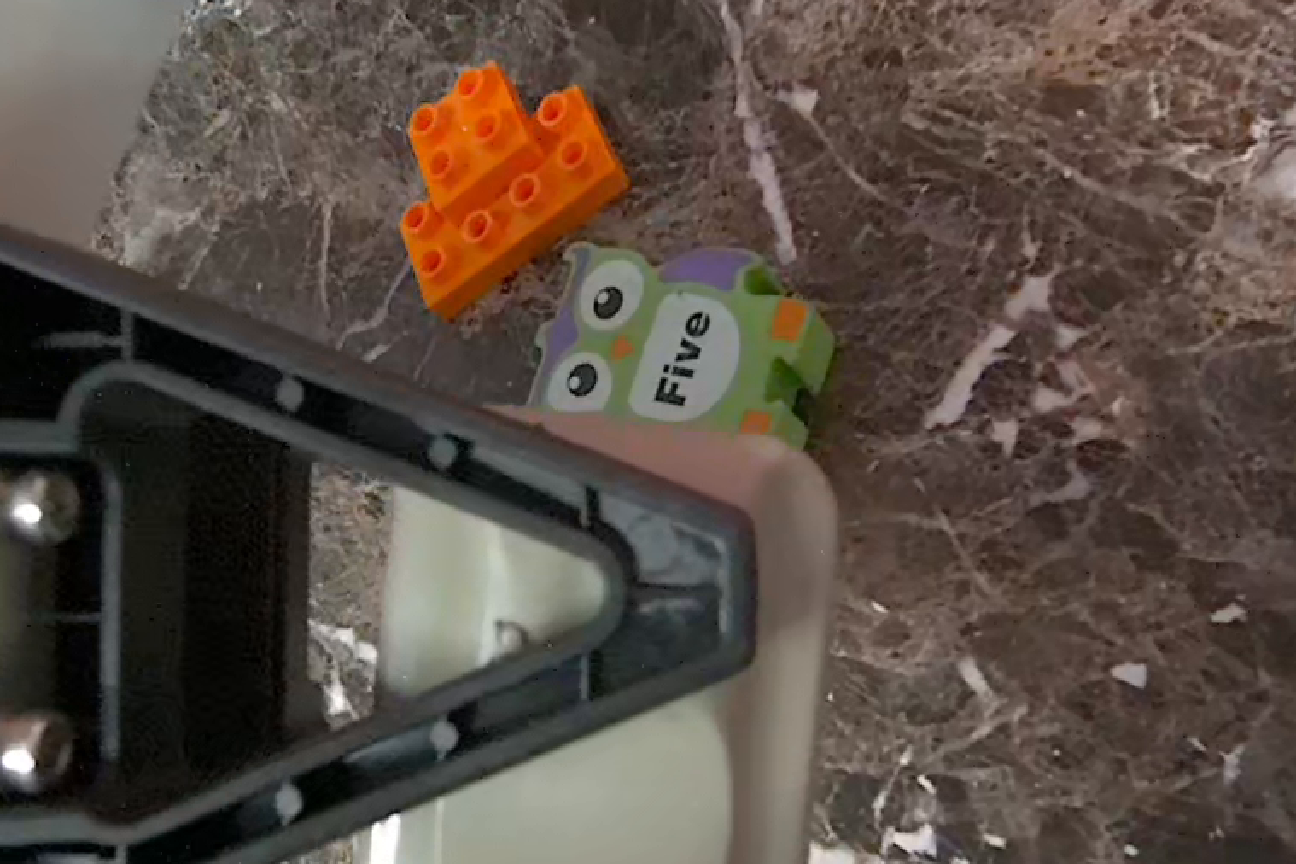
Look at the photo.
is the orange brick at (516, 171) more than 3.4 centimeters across yes
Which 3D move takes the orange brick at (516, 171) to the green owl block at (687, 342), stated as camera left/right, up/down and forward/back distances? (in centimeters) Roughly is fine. right 4 centimeters; down 5 centimeters; back 5 centimeters
